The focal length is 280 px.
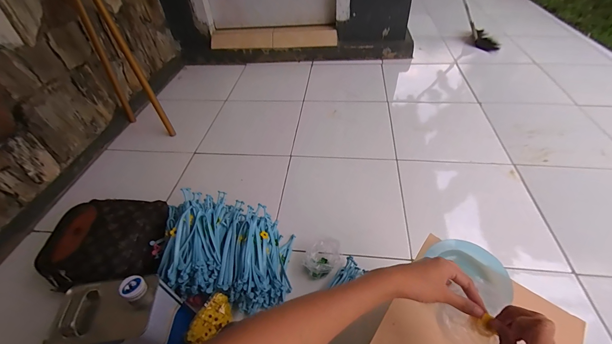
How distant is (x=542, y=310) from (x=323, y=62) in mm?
1398

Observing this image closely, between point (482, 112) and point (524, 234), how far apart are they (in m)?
0.591

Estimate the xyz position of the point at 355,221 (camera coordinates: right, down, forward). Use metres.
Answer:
(0.154, 0.152, 0.862)

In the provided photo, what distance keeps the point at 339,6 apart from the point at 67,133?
4.240 feet

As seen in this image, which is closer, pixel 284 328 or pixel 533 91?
pixel 284 328

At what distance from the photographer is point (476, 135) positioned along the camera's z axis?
107.3 centimetres

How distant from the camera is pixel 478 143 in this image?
1.043 meters

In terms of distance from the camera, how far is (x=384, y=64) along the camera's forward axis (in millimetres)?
1511

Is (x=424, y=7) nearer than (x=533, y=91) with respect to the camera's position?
No

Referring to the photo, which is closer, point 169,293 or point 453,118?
point 169,293

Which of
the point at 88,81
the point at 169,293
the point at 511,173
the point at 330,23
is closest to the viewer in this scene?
the point at 169,293

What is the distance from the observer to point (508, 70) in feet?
5.654

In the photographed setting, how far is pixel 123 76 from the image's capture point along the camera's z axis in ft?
3.932

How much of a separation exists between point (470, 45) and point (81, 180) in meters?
2.065

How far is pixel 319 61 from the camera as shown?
1.532m

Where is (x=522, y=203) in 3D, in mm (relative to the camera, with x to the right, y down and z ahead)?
(630, 91, 809)

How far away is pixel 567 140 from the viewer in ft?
3.226

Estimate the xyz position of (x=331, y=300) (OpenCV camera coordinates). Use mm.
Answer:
(25, 129, 278)

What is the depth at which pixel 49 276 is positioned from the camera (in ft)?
2.169

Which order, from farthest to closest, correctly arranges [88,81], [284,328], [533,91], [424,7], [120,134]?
1. [424,7]
2. [533,91]
3. [120,134]
4. [88,81]
5. [284,328]

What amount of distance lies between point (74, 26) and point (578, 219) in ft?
5.729

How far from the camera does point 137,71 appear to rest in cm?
97.4

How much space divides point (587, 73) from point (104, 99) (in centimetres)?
225.3
